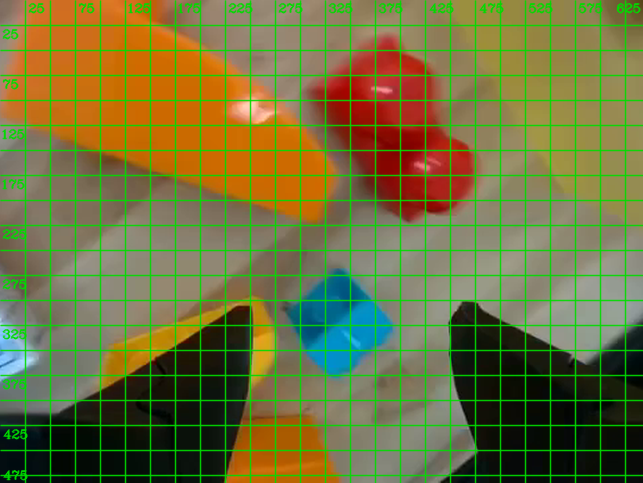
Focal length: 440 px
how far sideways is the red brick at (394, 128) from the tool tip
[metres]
Right 0.016 m.
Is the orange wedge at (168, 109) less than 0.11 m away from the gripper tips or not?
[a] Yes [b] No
a
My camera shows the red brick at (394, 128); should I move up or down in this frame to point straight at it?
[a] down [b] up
b
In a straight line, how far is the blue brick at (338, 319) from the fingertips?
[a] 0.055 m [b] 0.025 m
a
